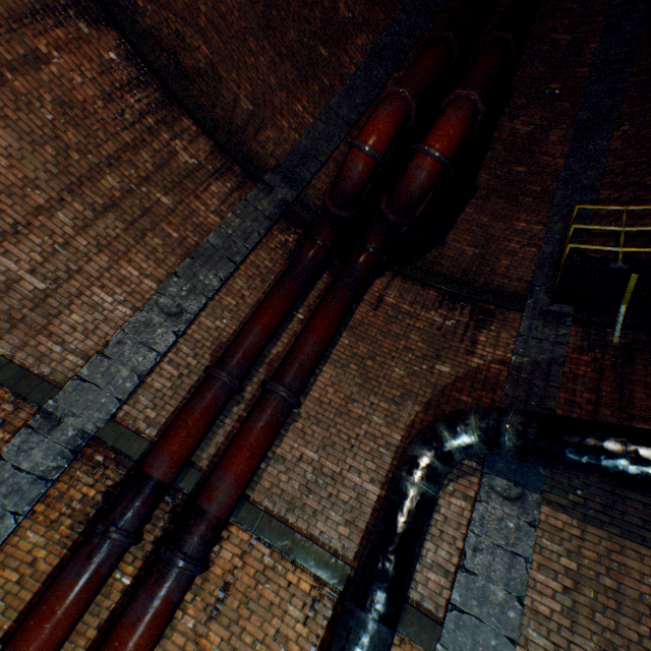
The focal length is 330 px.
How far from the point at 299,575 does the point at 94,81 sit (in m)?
7.62

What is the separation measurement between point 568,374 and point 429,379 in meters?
2.02

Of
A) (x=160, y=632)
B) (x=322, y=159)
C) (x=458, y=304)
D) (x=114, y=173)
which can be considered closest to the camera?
(x=160, y=632)

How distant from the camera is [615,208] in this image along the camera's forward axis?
5.09 metres

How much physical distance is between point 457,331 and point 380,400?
192cm

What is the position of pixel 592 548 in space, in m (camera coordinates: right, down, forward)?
(3.04, 2.54, 3.71)

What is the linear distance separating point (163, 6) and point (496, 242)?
7.40 metres

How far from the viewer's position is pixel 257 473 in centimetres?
466

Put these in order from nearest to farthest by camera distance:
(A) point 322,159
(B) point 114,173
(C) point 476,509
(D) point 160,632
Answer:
(D) point 160,632, (C) point 476,509, (B) point 114,173, (A) point 322,159

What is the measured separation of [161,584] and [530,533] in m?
4.18

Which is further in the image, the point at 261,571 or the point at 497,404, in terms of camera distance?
the point at 497,404

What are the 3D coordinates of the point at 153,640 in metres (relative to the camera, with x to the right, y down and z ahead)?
(-1.76, 3.21, 3.32)

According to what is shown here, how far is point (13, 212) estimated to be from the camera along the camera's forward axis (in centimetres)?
432

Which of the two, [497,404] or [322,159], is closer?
[497,404]

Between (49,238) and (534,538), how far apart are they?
7.31m

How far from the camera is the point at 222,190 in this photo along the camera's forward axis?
19.7 ft

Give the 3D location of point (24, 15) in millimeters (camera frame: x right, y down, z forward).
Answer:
(-4033, -4156, 4367)

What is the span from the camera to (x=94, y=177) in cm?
491

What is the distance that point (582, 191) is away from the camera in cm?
631

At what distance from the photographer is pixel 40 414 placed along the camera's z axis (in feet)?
13.2

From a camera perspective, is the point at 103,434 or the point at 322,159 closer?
the point at 103,434

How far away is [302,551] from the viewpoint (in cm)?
416

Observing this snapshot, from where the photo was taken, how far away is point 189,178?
18.8ft
